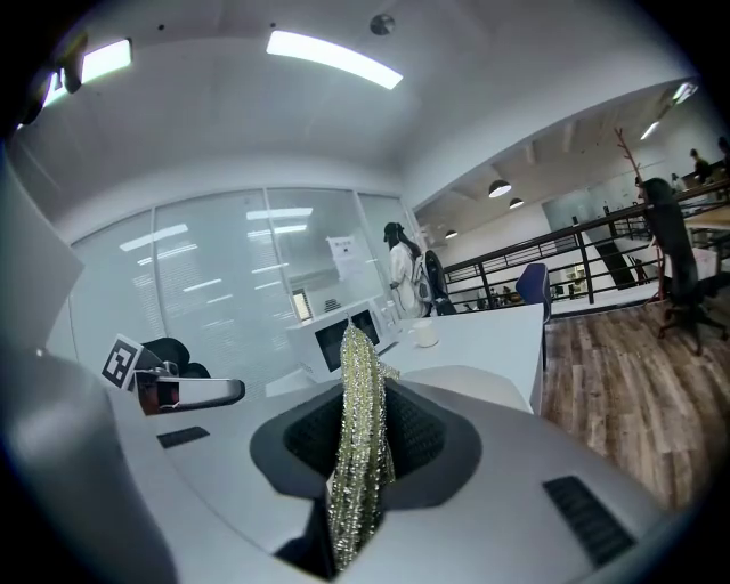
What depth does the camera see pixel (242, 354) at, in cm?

112.1 centimetres

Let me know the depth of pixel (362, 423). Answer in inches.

2.8 inches

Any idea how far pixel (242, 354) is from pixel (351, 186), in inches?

87.2 inches

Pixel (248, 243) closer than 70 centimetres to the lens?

no

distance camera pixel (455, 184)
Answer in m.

2.168 metres

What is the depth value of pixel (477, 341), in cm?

54.6 centimetres

